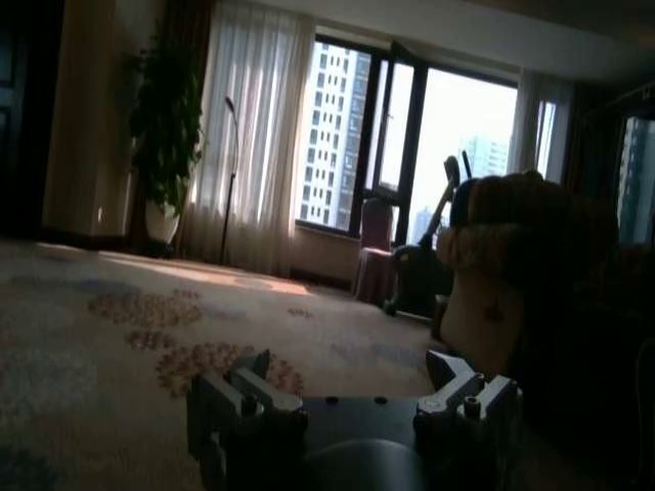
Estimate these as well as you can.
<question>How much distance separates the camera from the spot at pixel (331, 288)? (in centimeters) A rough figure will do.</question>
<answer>391</answer>
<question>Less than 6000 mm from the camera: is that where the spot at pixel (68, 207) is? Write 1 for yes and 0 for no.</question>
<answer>1</answer>
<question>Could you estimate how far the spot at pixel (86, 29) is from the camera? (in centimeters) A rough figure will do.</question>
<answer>291</answer>
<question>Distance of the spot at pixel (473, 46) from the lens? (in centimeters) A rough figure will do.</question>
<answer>366</answer>
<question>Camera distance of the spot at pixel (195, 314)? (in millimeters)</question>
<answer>1897</answer>
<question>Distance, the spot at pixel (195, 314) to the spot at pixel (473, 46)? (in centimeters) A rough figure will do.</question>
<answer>353</answer>
